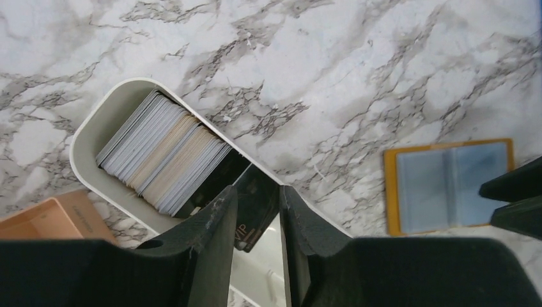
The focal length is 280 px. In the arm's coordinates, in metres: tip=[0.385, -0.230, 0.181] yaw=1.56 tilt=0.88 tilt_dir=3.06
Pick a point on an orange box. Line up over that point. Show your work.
Orange box: pixel (36, 225)
Going straight down, the gripper lands at: (254, 177)
Gap right in the image ≈ -0.228 m
Gap up in the image ≈ -0.053 m
Image right, in the arm's axes = (cos(yaw), sin(yaw)) = (cos(1.56), sin(1.56)) = (0.011, 1.000)
Image up, in the arm's axes = (-sin(yaw), cos(yaw)) = (-1.000, 0.011)
Move = gap right × image right + gap up × image up = -0.228 × (0.011, 1.000) + (-0.053) × (-1.000, 0.011) = (0.050, -0.229) m
Target = tip + move = (0.385, -0.230) + (0.050, -0.229) = (0.435, -0.459) m
Length of the move = √(0.050² + (-0.229)²) = 0.234 m
Already lined up (within 0.02 m)? 0.234 ≥ 0.02, so no
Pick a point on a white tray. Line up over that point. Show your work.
White tray: pixel (256, 281)
Going straight down, the gripper lands at: (254, 177)
Gap right in the image ≈ 0.003 m
Gap up in the image ≈ -0.110 m
Image right, in the arm's axes = (cos(yaw), sin(yaw)) = (cos(1.56), sin(1.56)) = (0.011, 1.000)
Image up, in the arm's axes = (-sin(yaw), cos(yaw)) = (-1.000, 0.011)
Move = gap right × image right + gap up × image up = 0.003 × (0.011, 1.000) + (-0.110) × (-1.000, 0.011) = (0.110, 0.002) m
Target = tip + move = (0.385, -0.230) + (0.110, 0.002) = (0.495, -0.228) m
Length of the move = √(0.110² + 0.002²) = 0.110 m
Already lined up (within 0.02 m)? 0.110 ≥ 0.02, so no
